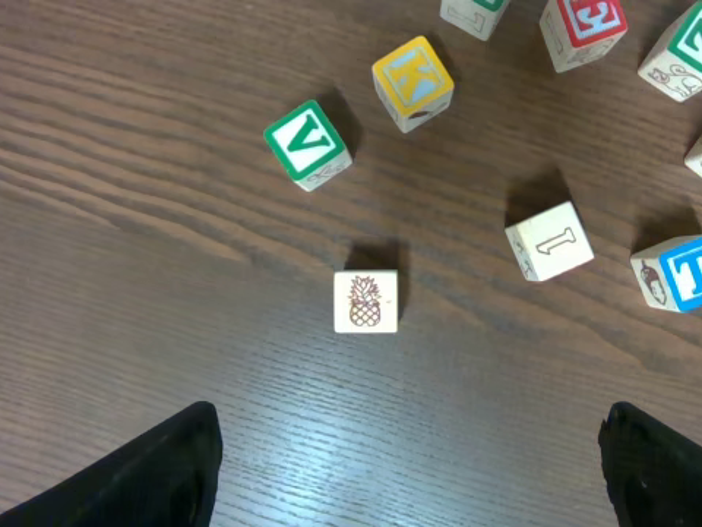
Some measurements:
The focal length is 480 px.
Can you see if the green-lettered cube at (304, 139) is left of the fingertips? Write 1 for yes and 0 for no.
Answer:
1
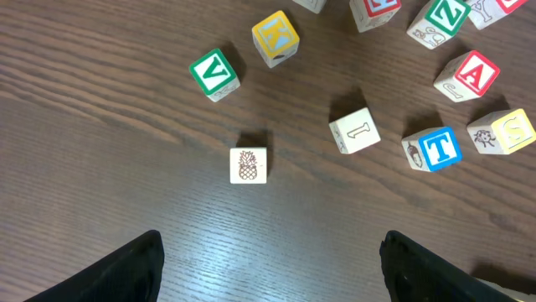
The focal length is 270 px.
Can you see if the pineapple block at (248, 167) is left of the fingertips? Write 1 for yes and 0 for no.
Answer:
1
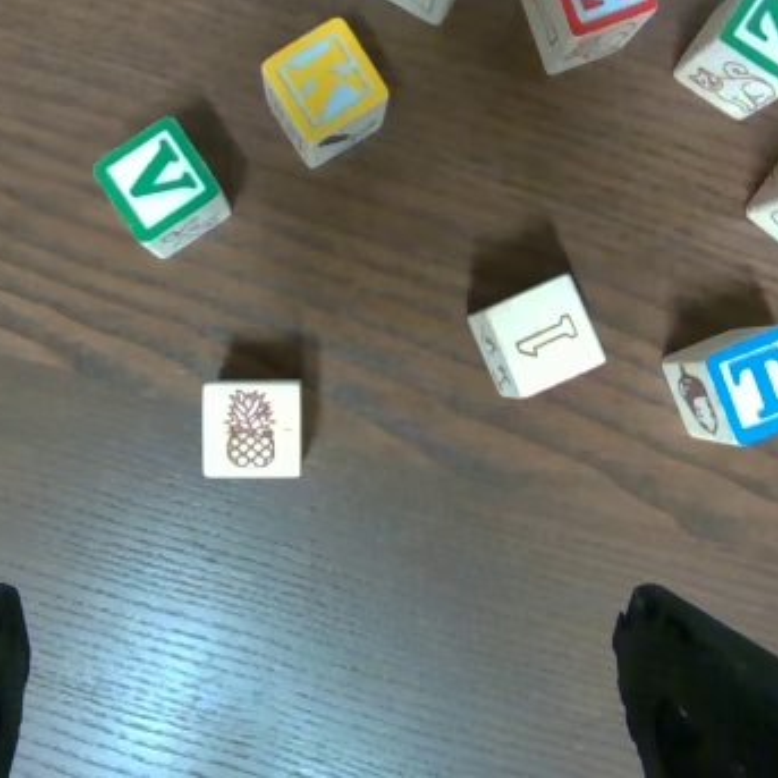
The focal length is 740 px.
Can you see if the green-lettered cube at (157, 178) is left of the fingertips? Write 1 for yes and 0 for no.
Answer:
1
